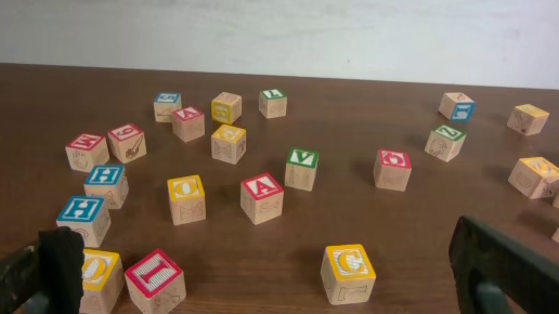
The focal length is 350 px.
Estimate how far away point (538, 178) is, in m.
0.357
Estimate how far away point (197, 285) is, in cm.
26.9
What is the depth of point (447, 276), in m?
0.284
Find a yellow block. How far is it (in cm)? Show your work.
Position in the image: (348, 259)
Edge pixels: (331, 264), (368, 260)
Size in the image = √((368 - 331)² + (264 - 260)²) = 37 px
True size ≈ 2.8 cm
Depth = focal length · true size / size in the image = 350 · 2.8 / 37 = 26.5 cm
